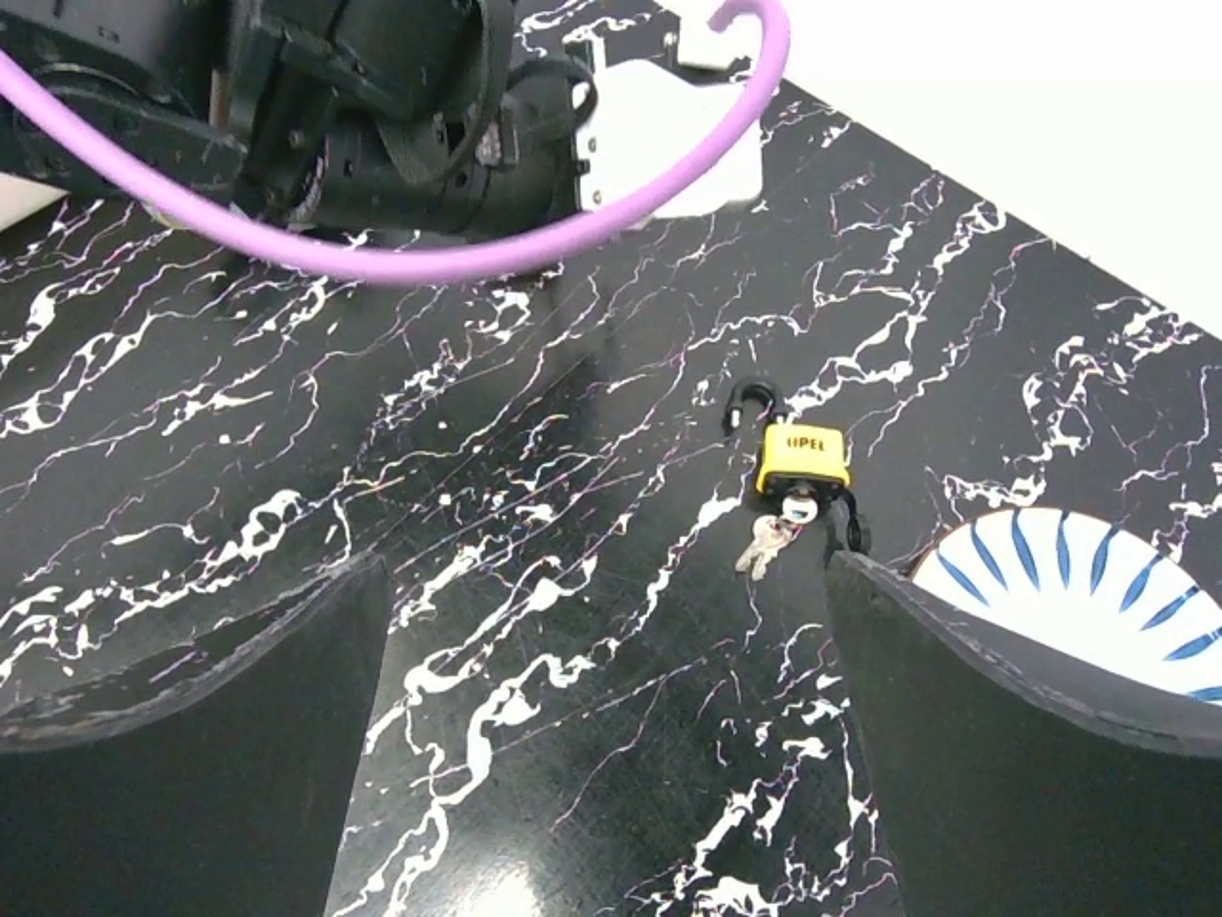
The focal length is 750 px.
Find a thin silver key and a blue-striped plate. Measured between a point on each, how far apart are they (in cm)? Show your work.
Thin silver key: pixel (774, 533), depth ≈ 42.9 cm
Blue-striped plate: pixel (1066, 581), depth ≈ 42.1 cm
Difference across the image ≈ 16.7 cm
Depth difference = 42.9 - 42.1 = 0.8 cm
Total distance = √(difference across the image² + depth difference²) = √(16.7² + 0.8²) = 16.7 cm
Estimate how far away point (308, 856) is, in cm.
10.8
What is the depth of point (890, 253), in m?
0.53
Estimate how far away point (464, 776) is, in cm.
36.5
